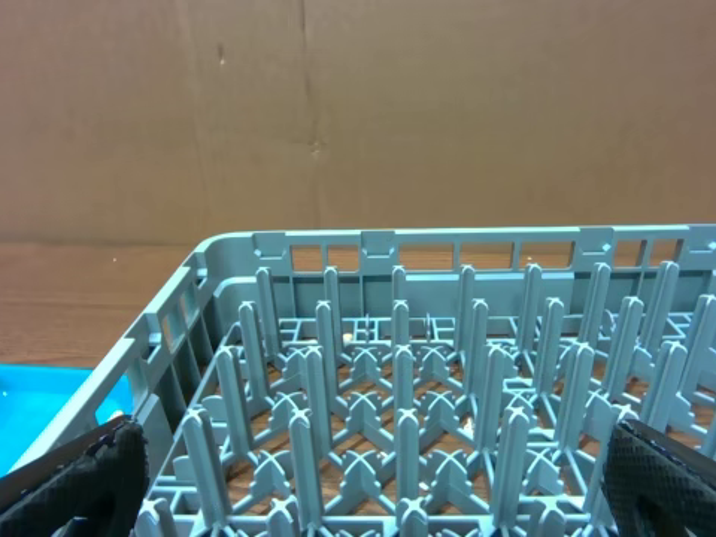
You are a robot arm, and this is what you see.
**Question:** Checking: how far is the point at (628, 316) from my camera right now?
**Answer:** 0.323 m

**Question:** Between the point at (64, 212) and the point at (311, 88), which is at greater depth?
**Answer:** the point at (64, 212)

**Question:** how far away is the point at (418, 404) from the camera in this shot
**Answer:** 0.353 m

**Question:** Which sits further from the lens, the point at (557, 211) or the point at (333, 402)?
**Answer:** the point at (557, 211)

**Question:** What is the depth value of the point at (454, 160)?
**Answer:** 0.583 m

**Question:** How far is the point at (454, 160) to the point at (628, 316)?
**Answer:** 0.315 m

